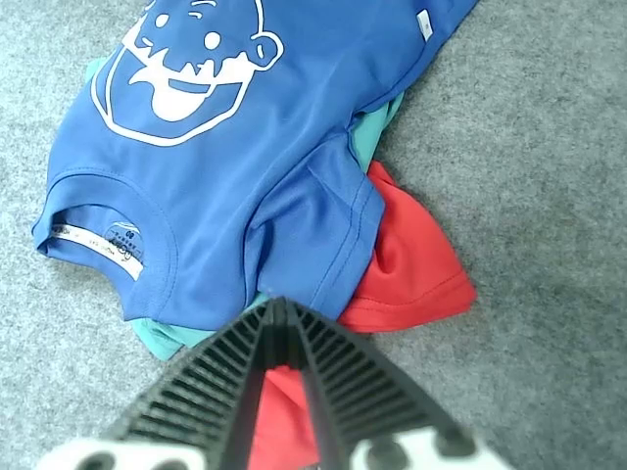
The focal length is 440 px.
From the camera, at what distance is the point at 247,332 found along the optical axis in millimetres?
115

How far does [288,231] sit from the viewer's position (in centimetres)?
24.7

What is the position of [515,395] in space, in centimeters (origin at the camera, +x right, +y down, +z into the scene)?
(11.8, 9.2, 25.6)

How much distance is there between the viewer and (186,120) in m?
0.280

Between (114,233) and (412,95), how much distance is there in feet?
0.724

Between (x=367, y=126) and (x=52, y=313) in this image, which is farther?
(x=52, y=313)

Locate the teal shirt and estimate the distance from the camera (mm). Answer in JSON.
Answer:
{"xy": [370, 132], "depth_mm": 259}

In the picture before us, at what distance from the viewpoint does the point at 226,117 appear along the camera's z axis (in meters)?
0.274

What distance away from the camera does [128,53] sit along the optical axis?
0.304 metres

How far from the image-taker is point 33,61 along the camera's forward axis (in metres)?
0.366

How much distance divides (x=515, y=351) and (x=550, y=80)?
17.6 centimetres

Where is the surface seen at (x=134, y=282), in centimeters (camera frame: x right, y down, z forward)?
(-10.5, 2.8, 26.5)

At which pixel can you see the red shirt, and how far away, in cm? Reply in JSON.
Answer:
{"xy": [411, 264], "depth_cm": 24.5}

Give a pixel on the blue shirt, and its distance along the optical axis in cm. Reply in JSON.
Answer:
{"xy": [244, 146], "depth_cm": 26.5}

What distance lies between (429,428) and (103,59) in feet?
1.214

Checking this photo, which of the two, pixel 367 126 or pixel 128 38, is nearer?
pixel 367 126

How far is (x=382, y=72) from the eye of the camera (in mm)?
260

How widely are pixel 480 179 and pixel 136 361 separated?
25.5cm

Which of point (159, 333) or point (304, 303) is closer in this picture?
point (304, 303)

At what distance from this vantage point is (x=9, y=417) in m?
0.301
